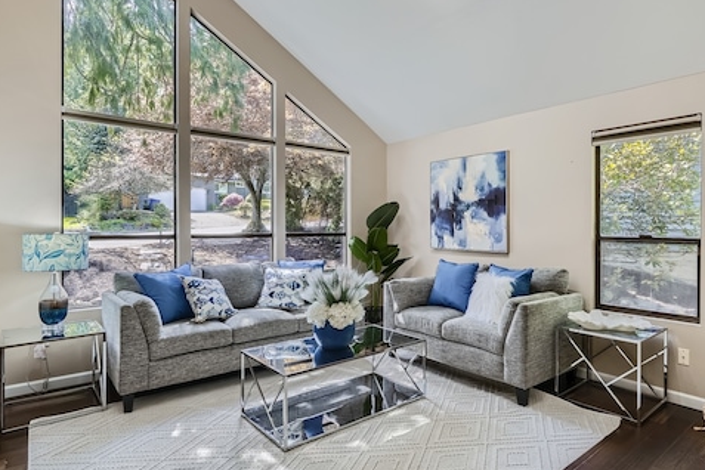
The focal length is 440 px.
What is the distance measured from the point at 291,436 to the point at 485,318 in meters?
1.70

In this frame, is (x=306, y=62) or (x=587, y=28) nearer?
(x=587, y=28)

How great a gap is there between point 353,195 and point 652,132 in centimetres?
313

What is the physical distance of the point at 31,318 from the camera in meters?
3.48

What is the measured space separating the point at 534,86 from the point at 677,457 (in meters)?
2.77

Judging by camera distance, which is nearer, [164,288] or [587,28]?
[587,28]

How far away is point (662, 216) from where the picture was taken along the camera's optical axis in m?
3.16

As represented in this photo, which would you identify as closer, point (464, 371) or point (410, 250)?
point (464, 371)

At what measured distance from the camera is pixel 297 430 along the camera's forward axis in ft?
8.89

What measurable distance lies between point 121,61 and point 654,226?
4592mm

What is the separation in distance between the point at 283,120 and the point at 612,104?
317 cm

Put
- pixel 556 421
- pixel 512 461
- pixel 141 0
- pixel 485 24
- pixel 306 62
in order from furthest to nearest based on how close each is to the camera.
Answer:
1. pixel 306 62
2. pixel 141 0
3. pixel 485 24
4. pixel 556 421
5. pixel 512 461

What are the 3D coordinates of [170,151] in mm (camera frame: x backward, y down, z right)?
(-4174, -788, -1697)

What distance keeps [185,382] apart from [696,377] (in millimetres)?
3608

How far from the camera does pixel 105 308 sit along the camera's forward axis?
3415mm

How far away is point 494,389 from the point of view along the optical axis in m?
3.36

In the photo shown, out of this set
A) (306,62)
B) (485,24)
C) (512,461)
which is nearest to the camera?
(512,461)

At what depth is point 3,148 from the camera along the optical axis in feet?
11.0

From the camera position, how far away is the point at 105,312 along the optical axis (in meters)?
3.42

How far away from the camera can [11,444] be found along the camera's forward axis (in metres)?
2.70

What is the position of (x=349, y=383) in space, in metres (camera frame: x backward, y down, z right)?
(-3.43, 1.14, -0.02)

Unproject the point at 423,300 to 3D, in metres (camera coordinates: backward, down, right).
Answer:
(-4.20, 0.63, 0.69)

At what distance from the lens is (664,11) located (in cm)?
263
